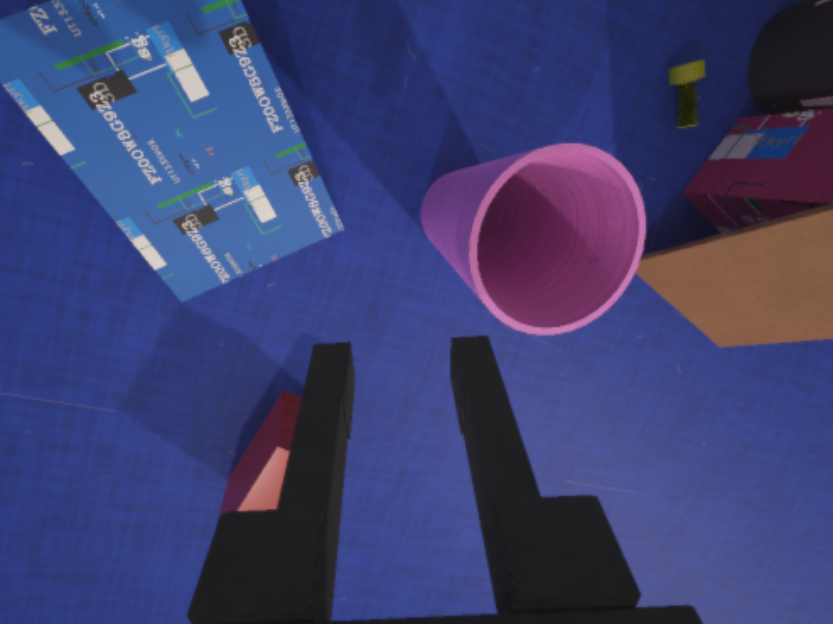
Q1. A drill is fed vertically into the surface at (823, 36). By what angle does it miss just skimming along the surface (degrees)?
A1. 4

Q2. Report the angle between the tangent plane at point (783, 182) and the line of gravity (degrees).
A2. 0

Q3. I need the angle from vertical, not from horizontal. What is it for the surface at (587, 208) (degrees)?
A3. 6

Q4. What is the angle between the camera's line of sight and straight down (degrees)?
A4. 24

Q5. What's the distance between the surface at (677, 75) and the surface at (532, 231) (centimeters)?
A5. 14.1

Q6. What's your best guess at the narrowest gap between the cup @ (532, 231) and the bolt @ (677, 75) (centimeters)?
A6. 12.4

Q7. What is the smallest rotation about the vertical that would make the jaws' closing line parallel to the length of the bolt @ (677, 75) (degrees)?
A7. 79

